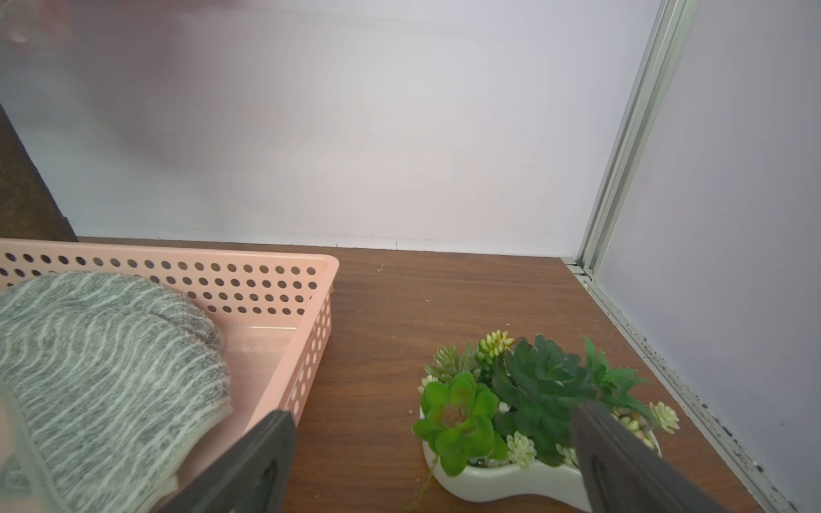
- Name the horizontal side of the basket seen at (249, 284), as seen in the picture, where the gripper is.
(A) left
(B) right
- B
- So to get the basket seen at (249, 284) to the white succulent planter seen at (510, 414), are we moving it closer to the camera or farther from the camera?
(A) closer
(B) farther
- A
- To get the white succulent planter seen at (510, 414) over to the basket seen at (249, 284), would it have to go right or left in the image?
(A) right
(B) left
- B
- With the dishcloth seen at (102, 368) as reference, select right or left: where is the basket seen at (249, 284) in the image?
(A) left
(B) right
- B
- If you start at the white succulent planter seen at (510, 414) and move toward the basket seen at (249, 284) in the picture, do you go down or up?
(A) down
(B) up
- B
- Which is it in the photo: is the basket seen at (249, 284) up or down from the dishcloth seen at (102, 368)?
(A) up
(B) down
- A
